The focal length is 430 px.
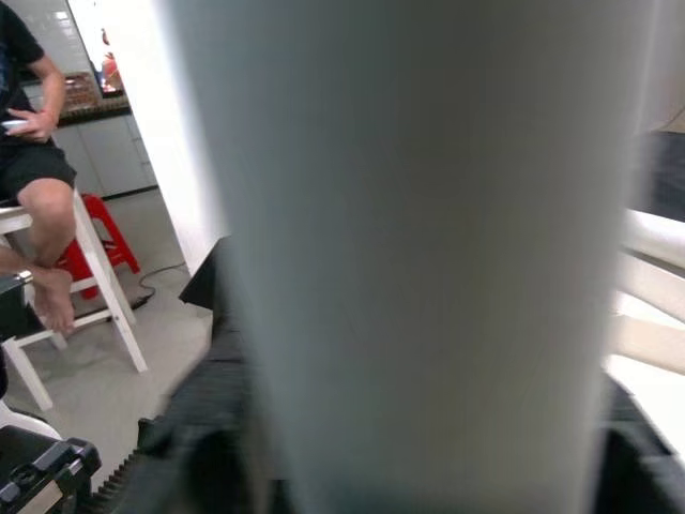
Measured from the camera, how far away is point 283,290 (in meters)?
0.056

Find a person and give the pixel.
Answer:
(32, 161)

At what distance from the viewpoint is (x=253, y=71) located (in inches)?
1.78

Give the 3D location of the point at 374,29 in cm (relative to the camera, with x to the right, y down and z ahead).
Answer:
(0.3, -2.1, 4.0)

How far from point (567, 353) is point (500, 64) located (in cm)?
3.7

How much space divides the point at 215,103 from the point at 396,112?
0.068 feet

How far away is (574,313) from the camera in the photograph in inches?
2.12

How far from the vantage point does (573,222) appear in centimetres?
4.9

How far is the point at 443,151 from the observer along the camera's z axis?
0.144 ft

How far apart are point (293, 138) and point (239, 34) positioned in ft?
0.038

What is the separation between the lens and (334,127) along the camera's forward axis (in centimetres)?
4.4

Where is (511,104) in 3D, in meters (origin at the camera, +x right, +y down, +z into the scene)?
(0.016, -0.015, 0.043)

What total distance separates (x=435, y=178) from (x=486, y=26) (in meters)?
0.014

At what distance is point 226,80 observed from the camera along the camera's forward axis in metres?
0.047

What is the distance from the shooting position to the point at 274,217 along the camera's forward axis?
2.04 inches
